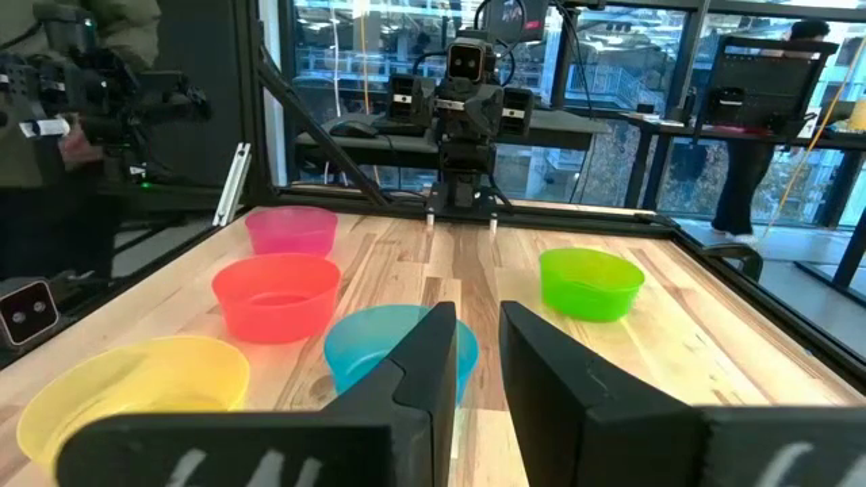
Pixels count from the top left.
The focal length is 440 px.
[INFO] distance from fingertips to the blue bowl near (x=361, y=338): 28.6 centimetres
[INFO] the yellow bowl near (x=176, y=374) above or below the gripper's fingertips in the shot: below
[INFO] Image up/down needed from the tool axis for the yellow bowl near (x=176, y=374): down
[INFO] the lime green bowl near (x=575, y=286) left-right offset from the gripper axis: 13.3 centimetres to the right
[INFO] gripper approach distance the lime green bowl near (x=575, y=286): 33.1 centimetres
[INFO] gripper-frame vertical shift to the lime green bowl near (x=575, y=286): 15.1 centimetres down
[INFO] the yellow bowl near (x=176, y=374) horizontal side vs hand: left
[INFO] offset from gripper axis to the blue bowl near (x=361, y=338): 7.9 centimetres to the left; 15.2 centimetres down
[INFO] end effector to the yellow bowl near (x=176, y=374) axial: 17.6 centimetres
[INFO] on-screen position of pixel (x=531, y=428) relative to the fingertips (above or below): below
